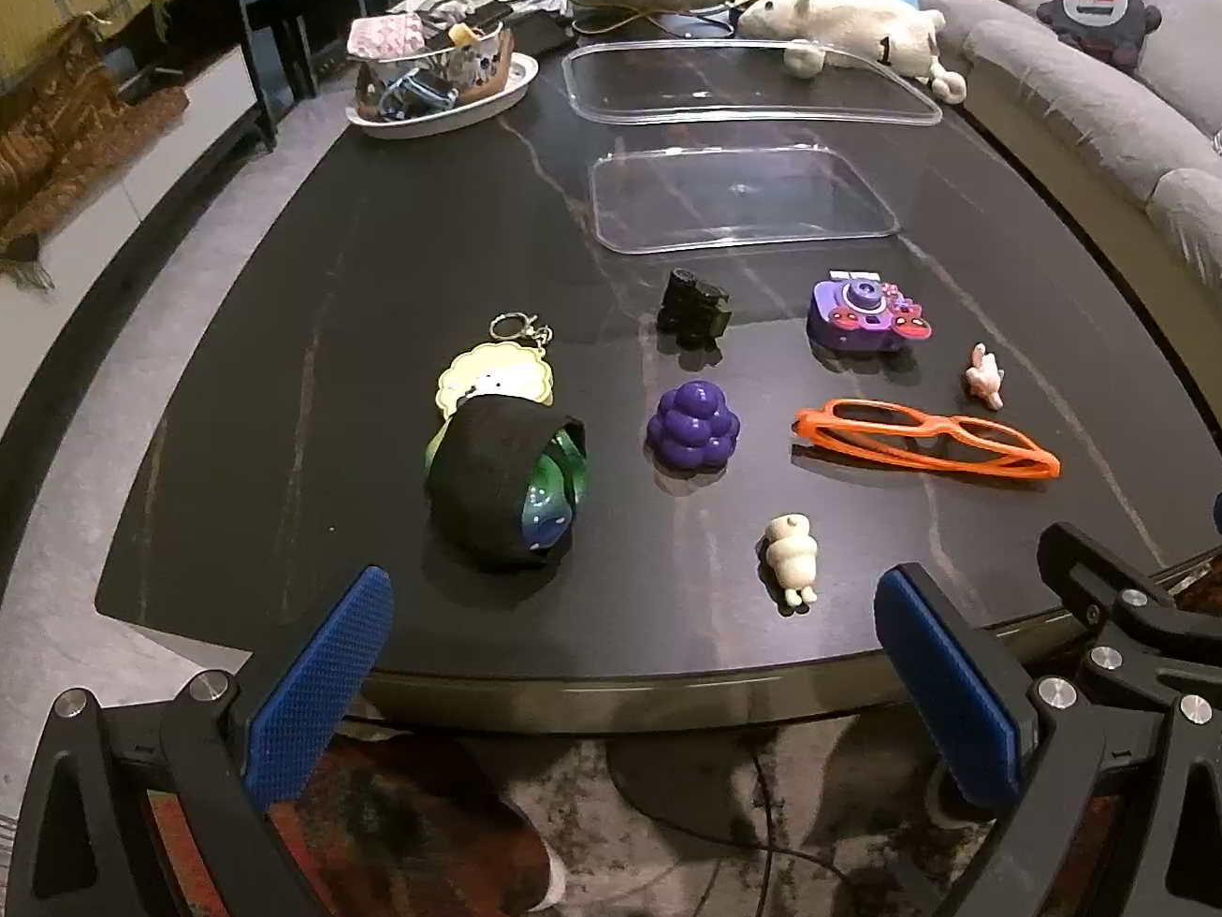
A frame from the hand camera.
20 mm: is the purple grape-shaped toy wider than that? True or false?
true
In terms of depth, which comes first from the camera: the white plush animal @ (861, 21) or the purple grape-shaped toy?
the purple grape-shaped toy
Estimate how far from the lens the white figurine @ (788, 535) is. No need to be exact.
211 mm
